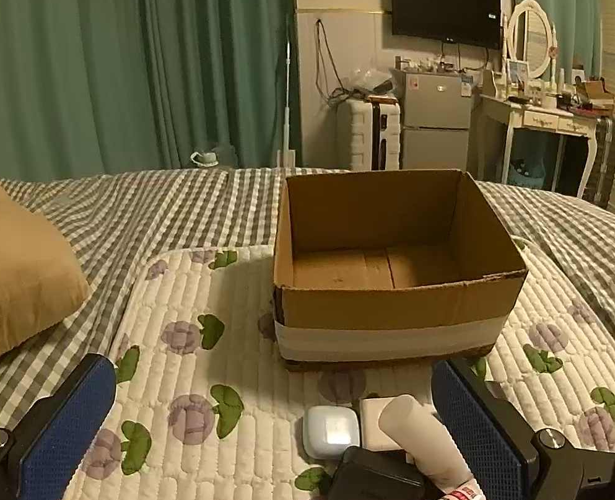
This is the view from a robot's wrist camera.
Estimate depth: the quilted flower mat at (196, 476).
Answer:
24.2 cm
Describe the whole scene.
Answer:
An open, empty box sits on a quilted mat with purple and green shapes, spread over a checked bed, with a few small items in front of it between two blue-padded gripper fingers. Behind the bed are green curtains, a pale suitcase, a small fridge and a white dressing table with an oval mirror. A dark screen hangs on the wall above the fridge.
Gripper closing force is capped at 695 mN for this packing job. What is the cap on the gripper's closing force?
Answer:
695 mN
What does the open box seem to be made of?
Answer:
Brown cardboard
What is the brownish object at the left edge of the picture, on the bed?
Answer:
A pillow or cushion
